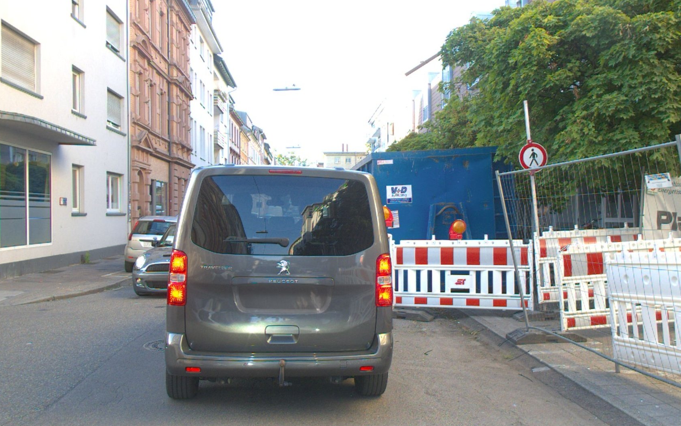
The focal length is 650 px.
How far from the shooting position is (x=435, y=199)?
1139 centimetres

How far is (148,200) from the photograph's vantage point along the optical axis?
2767 centimetres

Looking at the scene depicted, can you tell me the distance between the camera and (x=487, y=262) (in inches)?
380

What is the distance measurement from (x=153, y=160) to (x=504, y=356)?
79.9 ft

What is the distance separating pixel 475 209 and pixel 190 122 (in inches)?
1217

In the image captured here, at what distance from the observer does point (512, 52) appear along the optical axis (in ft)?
33.4

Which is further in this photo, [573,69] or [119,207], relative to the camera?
[119,207]

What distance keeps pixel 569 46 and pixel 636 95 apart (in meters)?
1.70

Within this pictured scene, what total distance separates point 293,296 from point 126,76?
22.4 m

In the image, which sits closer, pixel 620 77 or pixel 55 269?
pixel 620 77

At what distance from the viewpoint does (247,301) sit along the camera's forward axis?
195 inches

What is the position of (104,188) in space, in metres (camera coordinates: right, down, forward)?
(-8.08, -0.80, 22.34)

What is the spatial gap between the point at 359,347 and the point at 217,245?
4.32 feet

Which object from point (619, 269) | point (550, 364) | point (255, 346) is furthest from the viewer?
point (550, 364)

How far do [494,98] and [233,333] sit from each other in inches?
308

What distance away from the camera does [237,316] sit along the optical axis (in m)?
4.94

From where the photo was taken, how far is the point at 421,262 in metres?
10.0

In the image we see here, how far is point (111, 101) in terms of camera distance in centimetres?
2369

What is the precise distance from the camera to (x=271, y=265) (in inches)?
195

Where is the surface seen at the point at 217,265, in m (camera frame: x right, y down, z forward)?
(-0.93, 0.38, 4.92)

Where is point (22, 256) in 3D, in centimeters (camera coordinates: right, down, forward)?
(-767, 100, 1580)

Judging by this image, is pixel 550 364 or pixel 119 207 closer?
pixel 550 364

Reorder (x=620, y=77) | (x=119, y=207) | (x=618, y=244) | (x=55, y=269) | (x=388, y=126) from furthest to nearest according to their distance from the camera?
1. (x=388, y=126)
2. (x=119, y=207)
3. (x=55, y=269)
4. (x=618, y=244)
5. (x=620, y=77)
